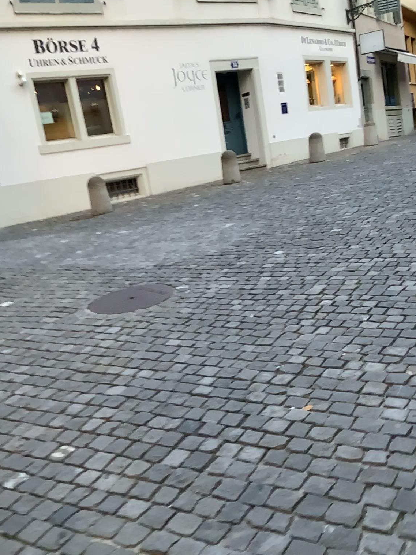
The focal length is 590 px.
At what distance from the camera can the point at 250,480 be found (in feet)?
7.32

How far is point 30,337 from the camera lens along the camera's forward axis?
4421 mm

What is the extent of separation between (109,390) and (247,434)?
3.39 feet

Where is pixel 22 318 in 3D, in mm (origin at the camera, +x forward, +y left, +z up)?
(4934, 1580, -350)

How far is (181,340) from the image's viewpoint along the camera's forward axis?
381cm

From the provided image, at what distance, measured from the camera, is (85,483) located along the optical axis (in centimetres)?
241

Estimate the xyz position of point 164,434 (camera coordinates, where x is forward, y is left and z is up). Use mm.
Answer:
(2690, 199, -721)

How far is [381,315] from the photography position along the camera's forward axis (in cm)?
357

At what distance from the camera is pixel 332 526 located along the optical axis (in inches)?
75.0

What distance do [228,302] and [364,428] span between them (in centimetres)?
205

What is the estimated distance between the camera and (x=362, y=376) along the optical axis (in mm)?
2882

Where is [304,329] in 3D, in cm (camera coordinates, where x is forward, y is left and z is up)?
(358, -59, -32)

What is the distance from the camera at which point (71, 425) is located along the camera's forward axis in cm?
293

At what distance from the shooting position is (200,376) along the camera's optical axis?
3239 millimetres

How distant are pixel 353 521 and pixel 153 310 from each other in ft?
9.19

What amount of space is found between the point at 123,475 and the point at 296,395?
0.91 m
